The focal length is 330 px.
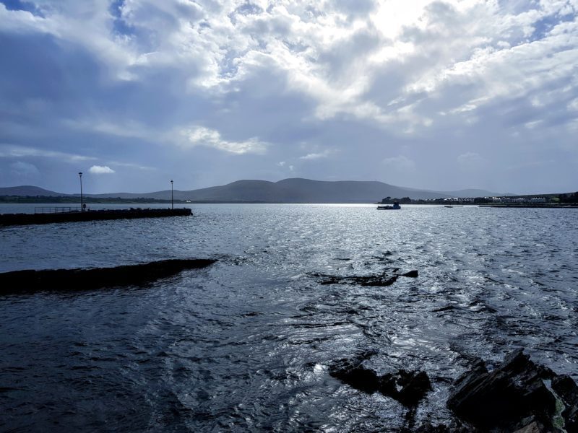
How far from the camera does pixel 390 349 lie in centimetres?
1270

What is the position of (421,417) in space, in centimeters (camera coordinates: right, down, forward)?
(346, 525, 852)

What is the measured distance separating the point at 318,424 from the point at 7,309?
61.7ft

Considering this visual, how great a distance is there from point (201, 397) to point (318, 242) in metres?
43.4

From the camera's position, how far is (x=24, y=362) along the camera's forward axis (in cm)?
1171

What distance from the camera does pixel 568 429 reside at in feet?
23.7

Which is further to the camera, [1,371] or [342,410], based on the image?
[1,371]

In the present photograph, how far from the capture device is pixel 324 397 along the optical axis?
9609 mm

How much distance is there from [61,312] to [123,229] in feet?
196

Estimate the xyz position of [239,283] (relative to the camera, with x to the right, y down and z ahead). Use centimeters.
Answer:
(-370, 505, 2444)

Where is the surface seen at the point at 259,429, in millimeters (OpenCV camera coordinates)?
(-739, 5391, 8250)

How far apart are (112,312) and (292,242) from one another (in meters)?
34.8

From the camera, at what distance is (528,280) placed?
24.9 meters

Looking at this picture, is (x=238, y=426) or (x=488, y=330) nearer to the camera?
(x=238, y=426)

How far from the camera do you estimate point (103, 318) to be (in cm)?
1678

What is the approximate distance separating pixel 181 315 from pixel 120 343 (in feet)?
12.8

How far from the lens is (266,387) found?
10242 millimetres

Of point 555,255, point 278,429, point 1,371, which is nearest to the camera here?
point 278,429

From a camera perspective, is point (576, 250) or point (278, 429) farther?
point (576, 250)

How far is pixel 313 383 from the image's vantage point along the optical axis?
10414 mm

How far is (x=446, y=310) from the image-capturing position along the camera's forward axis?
17609 millimetres

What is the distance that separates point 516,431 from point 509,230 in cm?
7895

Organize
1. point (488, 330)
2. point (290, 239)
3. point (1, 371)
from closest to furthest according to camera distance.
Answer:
point (1, 371) → point (488, 330) → point (290, 239)
